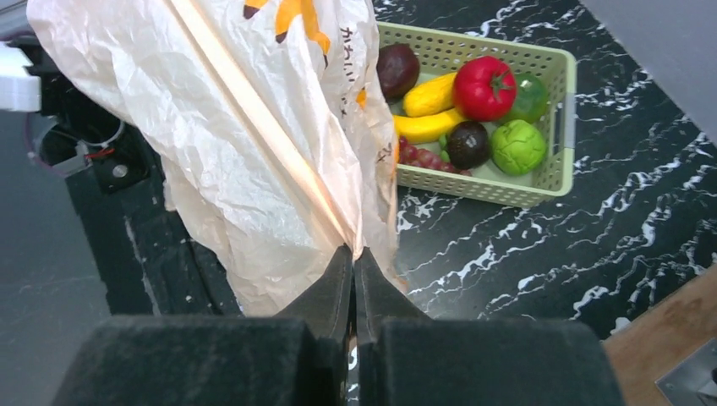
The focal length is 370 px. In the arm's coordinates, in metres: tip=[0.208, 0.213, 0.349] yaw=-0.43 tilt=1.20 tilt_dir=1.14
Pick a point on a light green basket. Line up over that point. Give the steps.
Light green basket: pixel (483, 189)
Where the gripper would land: (354, 253)
Gap right in the picture ≈ 0.158 m
Gap up in the picture ≈ 0.136 m
Picture right, in the arm's axes = (cos(yaw), sin(yaw)) = (cos(-0.43), sin(-0.43)) = (0.909, -0.417)
Picture up, in the arm's axes = (-sin(yaw), cos(yaw)) = (0.417, 0.909)
Move = gap right × picture right + gap up × picture up = 0.158 × (0.909, -0.417) + 0.136 × (0.417, 0.909) = (0.200, 0.058) m
Target = tip + move = (0.208, 0.213) + (0.200, 0.058) = (0.408, 0.271) m
Distance to move = √(0.200² + 0.058²) = 0.208 m
Lined up to begin with (within 0.02 m)? 0.208 ≥ 0.02, so no
